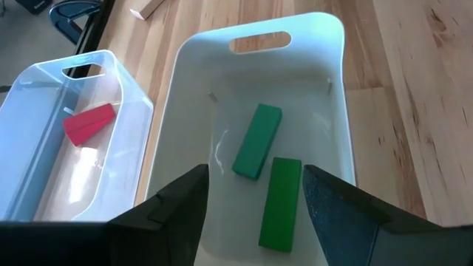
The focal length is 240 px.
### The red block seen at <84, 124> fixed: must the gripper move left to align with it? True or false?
True

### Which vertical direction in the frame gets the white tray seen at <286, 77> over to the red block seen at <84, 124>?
Down

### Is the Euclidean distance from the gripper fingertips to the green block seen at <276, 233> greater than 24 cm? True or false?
False

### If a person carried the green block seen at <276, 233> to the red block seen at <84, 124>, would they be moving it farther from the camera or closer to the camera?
Farther

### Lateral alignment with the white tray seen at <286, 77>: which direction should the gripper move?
Right

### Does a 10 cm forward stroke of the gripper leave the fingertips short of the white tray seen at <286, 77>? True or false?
True

